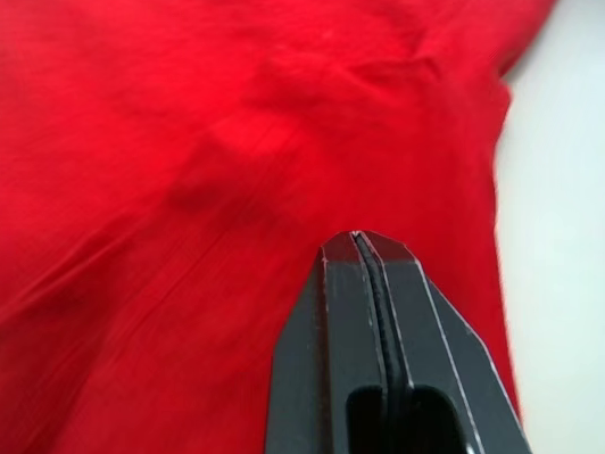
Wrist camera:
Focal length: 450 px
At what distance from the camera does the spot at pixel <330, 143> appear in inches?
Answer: approx. 4.8 inches
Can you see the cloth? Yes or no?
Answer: yes
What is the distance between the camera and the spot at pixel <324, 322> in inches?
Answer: approx. 2.5 inches
